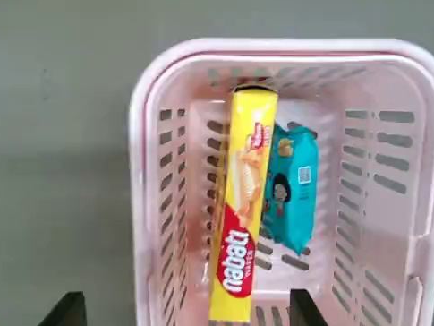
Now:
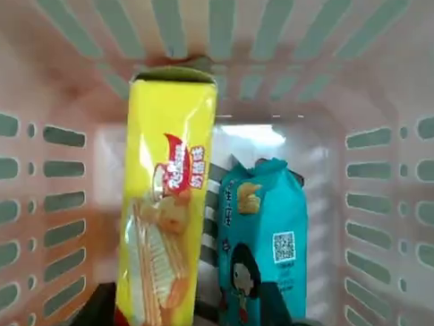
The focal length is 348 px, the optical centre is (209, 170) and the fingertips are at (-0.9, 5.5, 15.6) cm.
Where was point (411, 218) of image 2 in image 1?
[372, 161]
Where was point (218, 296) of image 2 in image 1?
[264, 203]
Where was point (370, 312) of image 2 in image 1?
[350, 211]
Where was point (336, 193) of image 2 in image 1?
[336, 144]
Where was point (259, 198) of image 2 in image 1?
[292, 148]
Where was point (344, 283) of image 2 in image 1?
[338, 197]
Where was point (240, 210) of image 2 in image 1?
[279, 154]
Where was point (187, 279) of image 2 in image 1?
[260, 188]
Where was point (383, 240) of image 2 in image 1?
[358, 171]
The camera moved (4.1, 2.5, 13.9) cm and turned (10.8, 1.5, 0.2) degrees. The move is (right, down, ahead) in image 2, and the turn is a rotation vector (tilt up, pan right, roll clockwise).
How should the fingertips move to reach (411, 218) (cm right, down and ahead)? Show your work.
In image 1: (372, 161)
Lens distortion: small
Corrected for the turn = (372, 161) rotated by (-10.8, -1.5, -0.2) degrees = (363, 226)
Parallax in x = 363 - 411 = -48 px
Pixels from centre = 363 - 209 = 154 px
Depth = (focal length × move right - pixels from centre × move ahead) / parallax = (348 × 4.1 - 154 × 13.9) / (-48) = (1426.8 - 2140.6) / (-48) = -713.8 / (-48) = 14.9 cm
Right of the camera = (x - centre x) × depth / focal length = (411 - 209) × 14.9 / 348 = 8.6 cm
Down from the camera = (y - centre y) × depth / focal length = (218 - 170) × 14.9 / 348 = 2.1 cm
Offset = (right, down, depth) - fingertips = (8.6, 2.1, 14.9) - (-0.9, 5.5, 15.6) = (9.5, -3.4, -0.7) cm
Would the fingertips close on that exact spot? no
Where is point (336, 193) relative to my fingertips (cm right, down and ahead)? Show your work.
In image 1: (336, 144)
Lens distortion: small
Corrected for the turn = (336, 144) rotated by (-10.8, -1.5, -0.2) degrees = (326, 209)
Parallax in y = 209 - 193 = 16 px
Pixels from centre = 209 - 170 = 39 px
Depth = (focal length × move down - pixels from centre × move ahead) / parallax = (348 × 2.5 - 39 × 13.9) / 16 = (870 - 542.1) / 16 = 327.9 / 16 = 20.5 cm
Right of the camera = (x - centre x) × depth / focal length = (336 - 209) × 20.5 / 348 = 7.5 cm
Down from the camera = (y - centre y) × depth / focal length = (193 - 170) × 20.5 / 348 = 1.4 cm
Offset = (right, down, depth) - fingertips = (7.5, 1.4, 20.5) - (-0.9, 5.5, 15.6) = (8.4, -4.1, 4.9) cm
Would the fingertips close on that exact spot? no
